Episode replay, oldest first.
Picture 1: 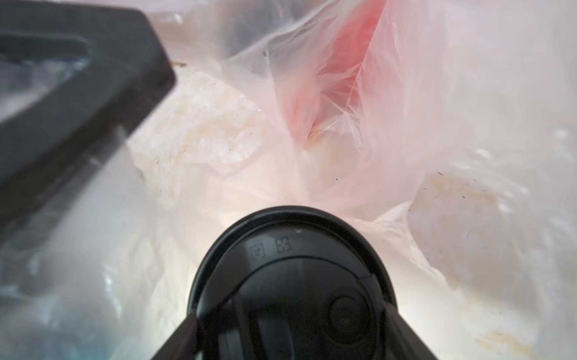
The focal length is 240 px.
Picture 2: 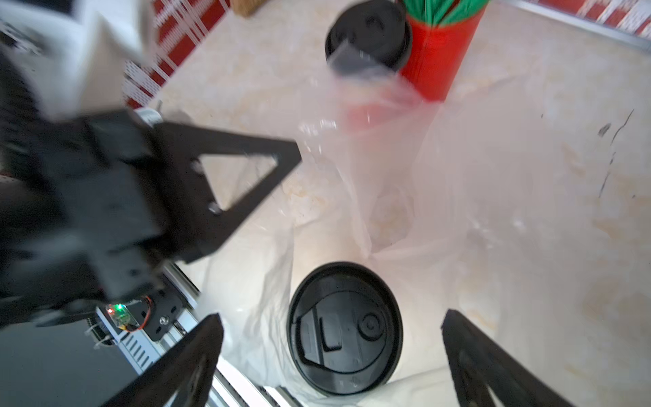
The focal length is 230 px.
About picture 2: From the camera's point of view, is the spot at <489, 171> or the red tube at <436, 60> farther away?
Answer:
spot at <489, 171>
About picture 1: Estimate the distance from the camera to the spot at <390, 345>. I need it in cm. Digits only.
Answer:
8.1
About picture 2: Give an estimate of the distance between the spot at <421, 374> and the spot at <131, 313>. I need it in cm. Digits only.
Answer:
45.0
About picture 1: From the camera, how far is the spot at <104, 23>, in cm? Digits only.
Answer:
6.1
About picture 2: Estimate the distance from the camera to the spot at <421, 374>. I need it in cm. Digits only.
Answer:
30.1
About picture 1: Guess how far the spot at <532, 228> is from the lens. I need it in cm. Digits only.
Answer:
24.5
